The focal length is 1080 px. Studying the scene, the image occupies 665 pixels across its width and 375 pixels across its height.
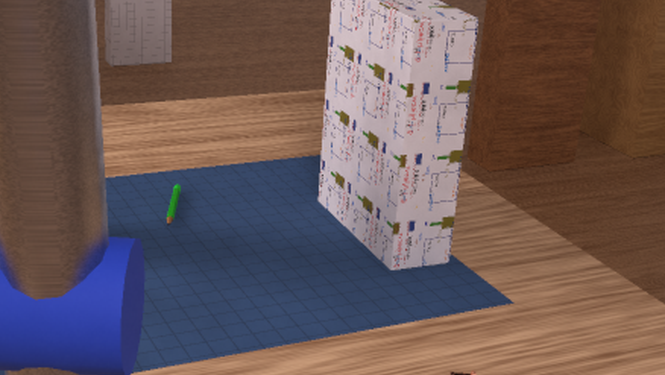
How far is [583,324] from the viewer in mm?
889

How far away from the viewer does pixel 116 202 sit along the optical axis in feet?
3.47

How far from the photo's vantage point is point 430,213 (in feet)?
3.12

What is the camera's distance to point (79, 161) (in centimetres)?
48.3

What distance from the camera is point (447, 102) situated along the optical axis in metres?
0.92

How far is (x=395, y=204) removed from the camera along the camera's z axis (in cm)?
93.6

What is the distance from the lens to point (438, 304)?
90.4cm

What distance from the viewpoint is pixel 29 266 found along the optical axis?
501 millimetres
